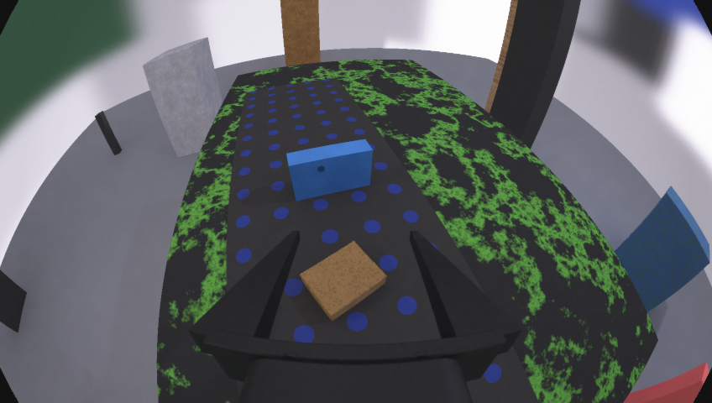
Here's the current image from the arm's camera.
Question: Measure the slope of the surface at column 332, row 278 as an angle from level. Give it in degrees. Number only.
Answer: 0

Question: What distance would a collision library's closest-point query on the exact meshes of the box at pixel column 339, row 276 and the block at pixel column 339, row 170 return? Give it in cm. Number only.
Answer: 7.6

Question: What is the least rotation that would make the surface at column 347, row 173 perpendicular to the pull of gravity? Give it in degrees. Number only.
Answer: 90

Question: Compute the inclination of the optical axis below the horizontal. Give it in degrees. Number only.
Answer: 47

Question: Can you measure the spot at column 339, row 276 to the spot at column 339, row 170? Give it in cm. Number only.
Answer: 11.1

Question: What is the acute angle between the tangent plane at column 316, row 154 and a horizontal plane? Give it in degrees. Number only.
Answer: 0

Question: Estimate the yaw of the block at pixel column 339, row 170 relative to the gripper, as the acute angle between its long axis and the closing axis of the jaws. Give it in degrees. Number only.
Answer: 18

